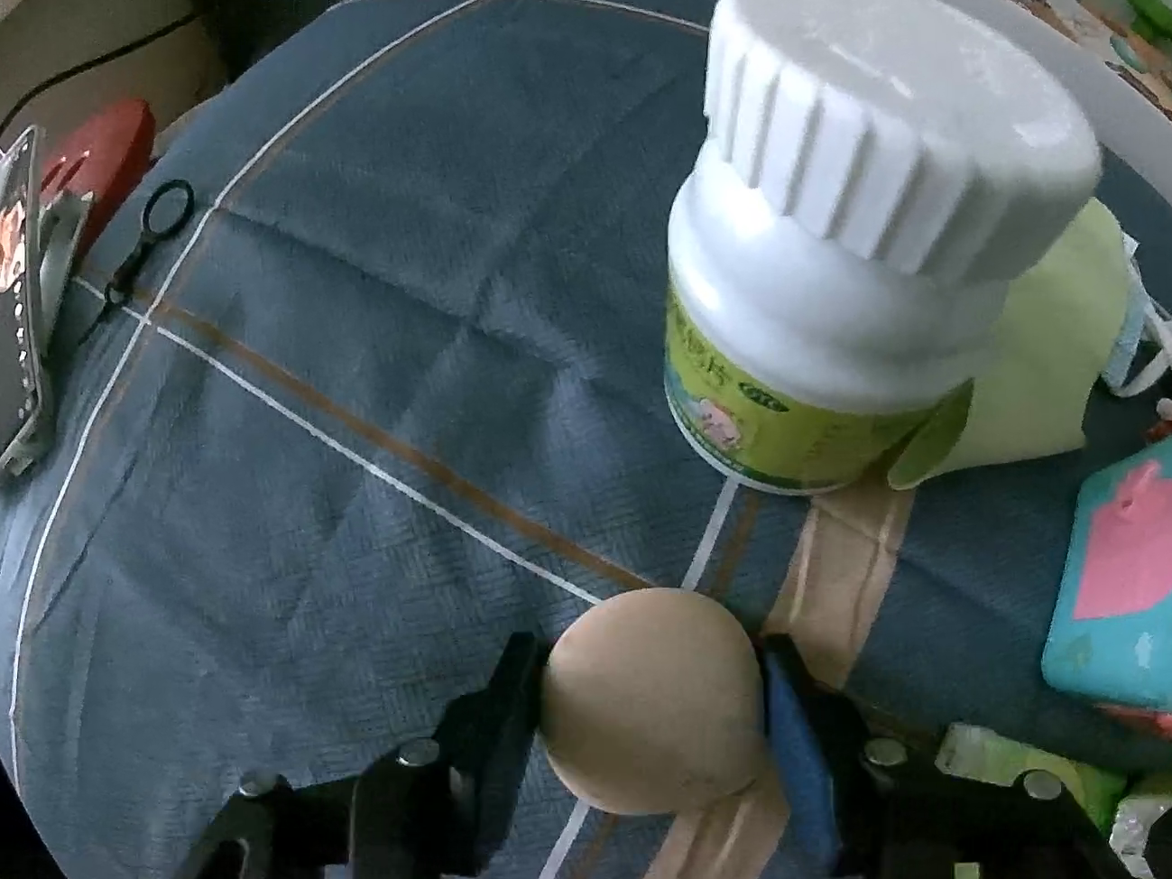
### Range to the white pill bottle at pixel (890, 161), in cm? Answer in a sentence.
The range from the camera to the white pill bottle at pixel (890, 161) is 3.9 cm.

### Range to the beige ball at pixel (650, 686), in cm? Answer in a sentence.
The range from the camera to the beige ball at pixel (650, 686) is 10.3 cm.

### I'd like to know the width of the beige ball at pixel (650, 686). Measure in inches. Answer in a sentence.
To fit around the beige ball at pixel (650, 686), the fingers should spread 1.7 in.

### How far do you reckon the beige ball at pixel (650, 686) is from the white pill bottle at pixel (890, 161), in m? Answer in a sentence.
The white pill bottle at pixel (890, 161) lies at a distance from the beige ball at pixel (650, 686) of about 0.094 m.

